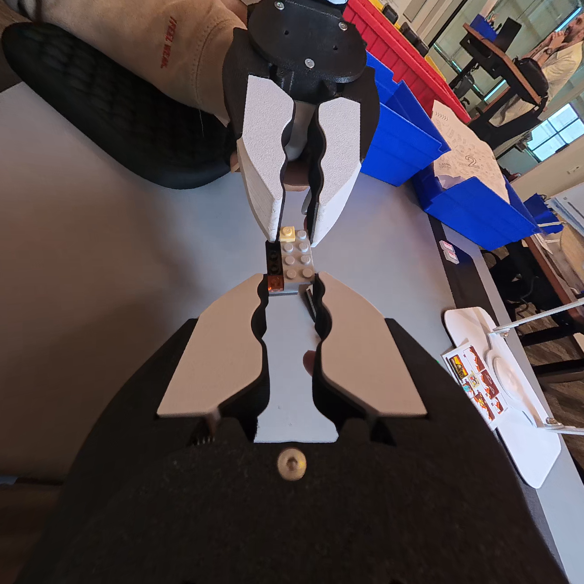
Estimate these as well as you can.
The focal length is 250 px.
> What's the distance from my viewpoint to the grey brick assembly located at (296, 262) (inches)? Return JSON.
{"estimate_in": 5.0}
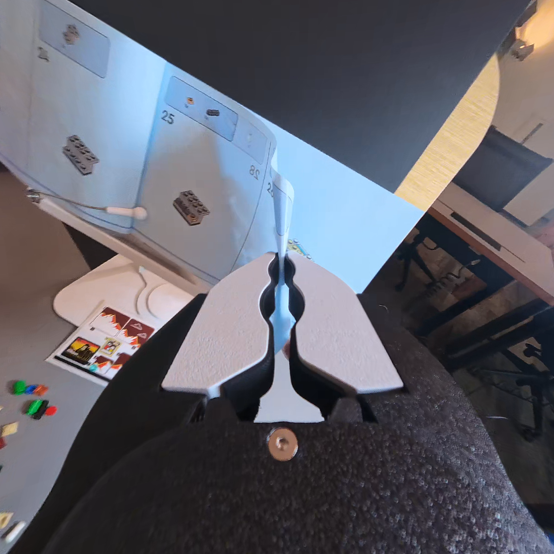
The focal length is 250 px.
> What's the distance from my viewpoint to the pale blue instruction booklet located at (185, 172) (inches)? Return JSON.
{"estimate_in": 6.9}
